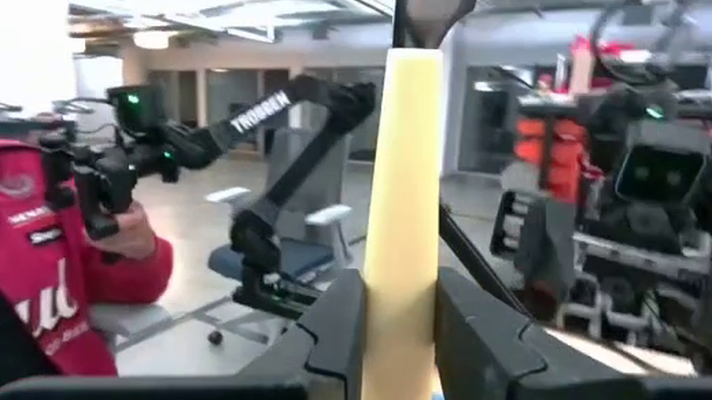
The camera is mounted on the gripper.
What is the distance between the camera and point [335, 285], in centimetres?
Its depth is about 9.3 centimetres.
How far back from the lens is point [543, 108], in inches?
Looks like 92.4 inches.
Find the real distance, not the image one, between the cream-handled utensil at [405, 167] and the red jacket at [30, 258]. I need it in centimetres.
Just about 67.2 centimetres.
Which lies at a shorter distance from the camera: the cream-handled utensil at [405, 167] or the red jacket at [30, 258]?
The closer one is the cream-handled utensil.
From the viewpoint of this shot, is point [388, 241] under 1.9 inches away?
No
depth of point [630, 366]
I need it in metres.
That's 0.576 metres.
